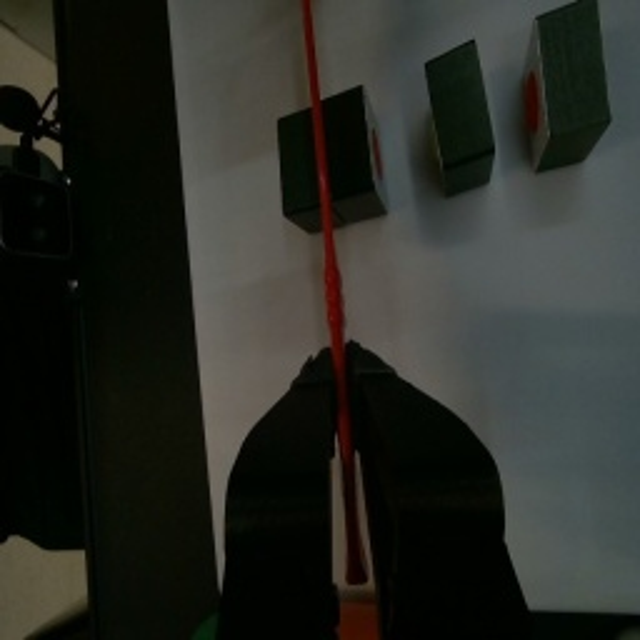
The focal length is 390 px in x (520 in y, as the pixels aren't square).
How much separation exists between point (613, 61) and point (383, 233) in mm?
118

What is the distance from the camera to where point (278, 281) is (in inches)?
9.27

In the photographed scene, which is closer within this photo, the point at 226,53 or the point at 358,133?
the point at 358,133

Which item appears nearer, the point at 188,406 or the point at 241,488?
the point at 241,488

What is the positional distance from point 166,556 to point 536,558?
223mm

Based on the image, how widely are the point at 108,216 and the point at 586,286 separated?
1.005 ft

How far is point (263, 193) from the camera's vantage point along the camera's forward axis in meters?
0.241

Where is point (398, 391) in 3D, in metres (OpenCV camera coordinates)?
(0.020, 0.014, 0.101)

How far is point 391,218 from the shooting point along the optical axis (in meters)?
0.211

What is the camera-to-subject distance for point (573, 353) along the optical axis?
0.178 meters

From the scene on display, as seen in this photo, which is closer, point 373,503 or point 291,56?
point 373,503

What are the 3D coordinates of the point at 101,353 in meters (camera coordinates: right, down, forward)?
(-0.165, 0.019, 0.289)

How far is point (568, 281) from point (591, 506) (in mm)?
77

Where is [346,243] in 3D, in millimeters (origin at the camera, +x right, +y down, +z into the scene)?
(13, -32, 220)

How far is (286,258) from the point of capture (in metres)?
0.234

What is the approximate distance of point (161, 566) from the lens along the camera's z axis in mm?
262

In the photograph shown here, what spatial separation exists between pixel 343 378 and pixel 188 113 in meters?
0.213

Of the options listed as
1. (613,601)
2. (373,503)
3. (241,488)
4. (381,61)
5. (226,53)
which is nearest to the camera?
(241,488)

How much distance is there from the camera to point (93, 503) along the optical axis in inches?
11.28

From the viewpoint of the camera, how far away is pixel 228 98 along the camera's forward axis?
25.4cm

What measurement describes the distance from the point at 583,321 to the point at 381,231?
101 mm

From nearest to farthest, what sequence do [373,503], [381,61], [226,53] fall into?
[373,503] < [381,61] < [226,53]

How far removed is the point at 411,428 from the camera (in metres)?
0.085
